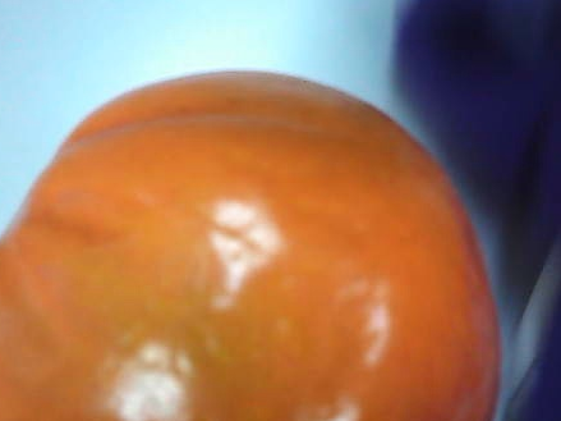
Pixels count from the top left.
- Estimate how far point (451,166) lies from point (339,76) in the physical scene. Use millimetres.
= 46
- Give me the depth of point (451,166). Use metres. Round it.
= 0.18
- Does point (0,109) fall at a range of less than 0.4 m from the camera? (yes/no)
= Yes
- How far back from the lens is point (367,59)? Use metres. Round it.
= 0.19
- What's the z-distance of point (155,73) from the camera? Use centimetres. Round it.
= 18
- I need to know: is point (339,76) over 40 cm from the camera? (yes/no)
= No
